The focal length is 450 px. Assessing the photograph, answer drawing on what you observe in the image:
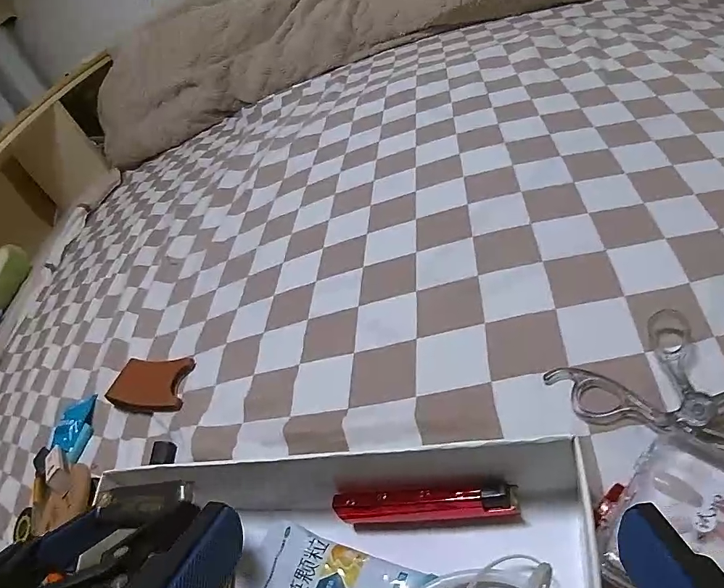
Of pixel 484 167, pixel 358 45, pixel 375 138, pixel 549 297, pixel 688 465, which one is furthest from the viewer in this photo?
pixel 358 45

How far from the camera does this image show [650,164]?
0.256 metres

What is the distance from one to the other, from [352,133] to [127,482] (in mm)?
406

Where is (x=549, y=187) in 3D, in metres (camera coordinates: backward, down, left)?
(-0.283, -0.078, -0.126)

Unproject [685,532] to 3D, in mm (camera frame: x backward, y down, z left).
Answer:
(-107, 79, -112)

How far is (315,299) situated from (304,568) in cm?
18.5

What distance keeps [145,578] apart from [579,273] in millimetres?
239

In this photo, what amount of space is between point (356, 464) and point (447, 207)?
8.07 inches

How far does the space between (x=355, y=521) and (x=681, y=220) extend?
0.251 metres

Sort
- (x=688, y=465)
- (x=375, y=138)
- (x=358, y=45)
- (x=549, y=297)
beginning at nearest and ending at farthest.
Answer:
(x=688, y=465) → (x=549, y=297) → (x=375, y=138) → (x=358, y=45)

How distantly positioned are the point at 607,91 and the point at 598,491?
357 mm

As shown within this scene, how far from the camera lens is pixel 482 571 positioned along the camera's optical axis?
14.2 centimetres

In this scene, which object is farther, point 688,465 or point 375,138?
point 375,138

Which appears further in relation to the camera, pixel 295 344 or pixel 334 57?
pixel 334 57

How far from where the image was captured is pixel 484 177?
32.1cm

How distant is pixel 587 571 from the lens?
0.126 m

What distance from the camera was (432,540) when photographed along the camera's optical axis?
0.168 metres

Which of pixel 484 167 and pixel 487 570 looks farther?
pixel 484 167

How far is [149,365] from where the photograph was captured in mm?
368

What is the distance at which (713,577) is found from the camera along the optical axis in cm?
5.2

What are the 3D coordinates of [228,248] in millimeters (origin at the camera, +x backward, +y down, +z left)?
(-433, -49, 134)

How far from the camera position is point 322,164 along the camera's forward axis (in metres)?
0.458

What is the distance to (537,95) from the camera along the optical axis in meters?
0.375
